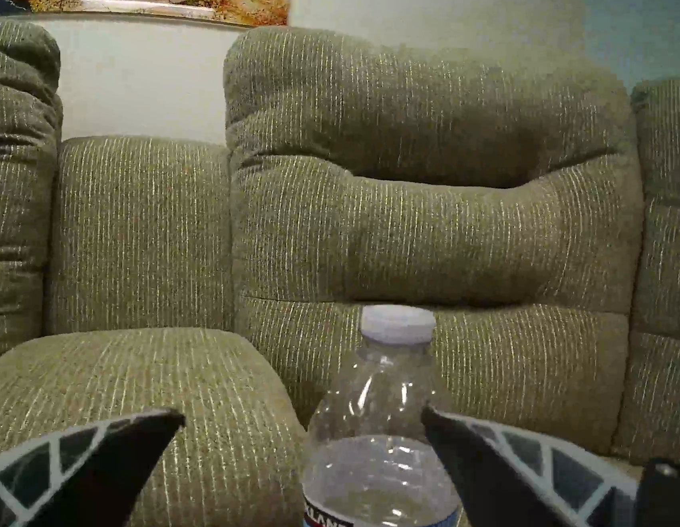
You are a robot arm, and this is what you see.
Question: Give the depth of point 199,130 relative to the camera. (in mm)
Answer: roughly 914 mm

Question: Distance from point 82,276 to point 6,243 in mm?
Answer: roughly 121 mm

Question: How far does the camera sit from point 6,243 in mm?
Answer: roughly 452 mm

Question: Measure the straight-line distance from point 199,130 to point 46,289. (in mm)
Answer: roughly 538 mm

